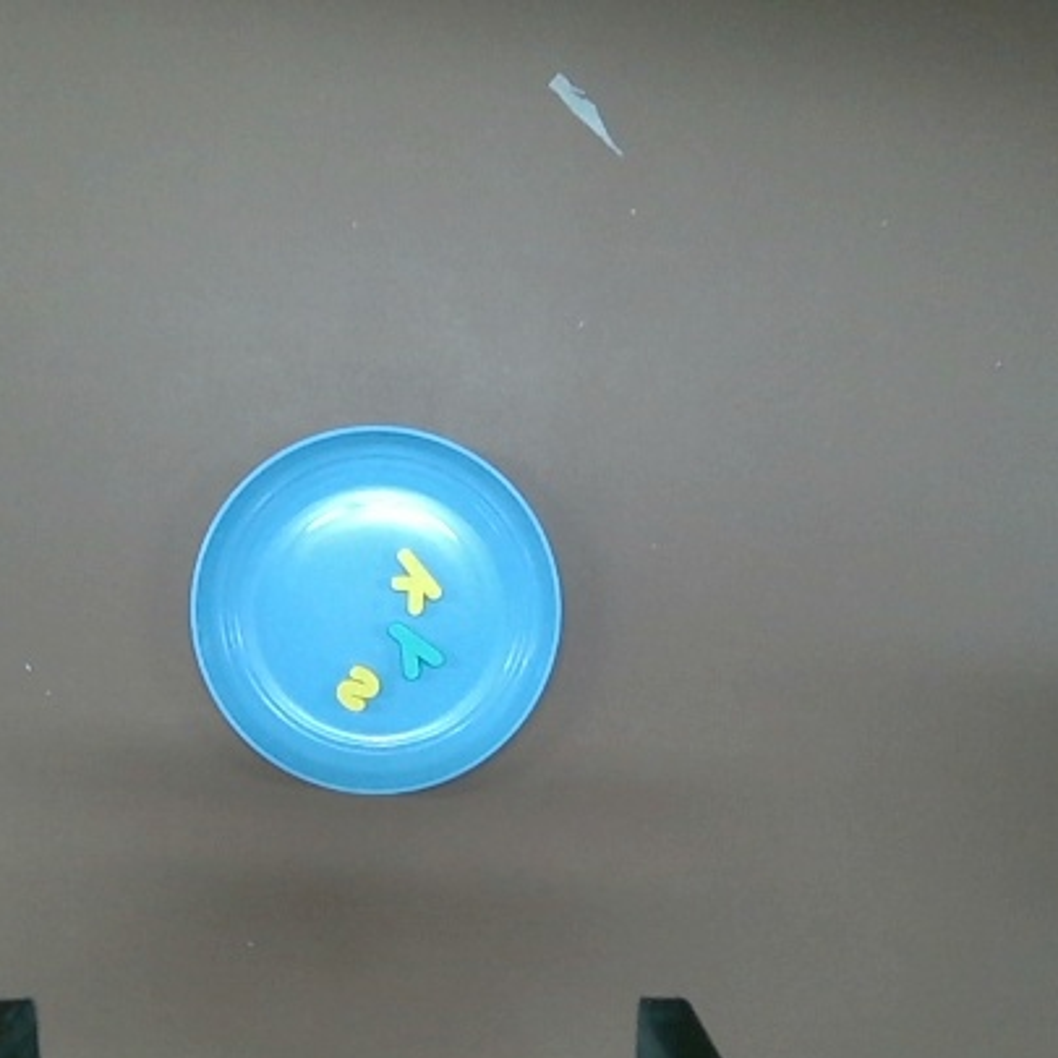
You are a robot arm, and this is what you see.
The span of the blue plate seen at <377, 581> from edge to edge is 20 cm.
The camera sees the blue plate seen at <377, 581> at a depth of 56 cm.
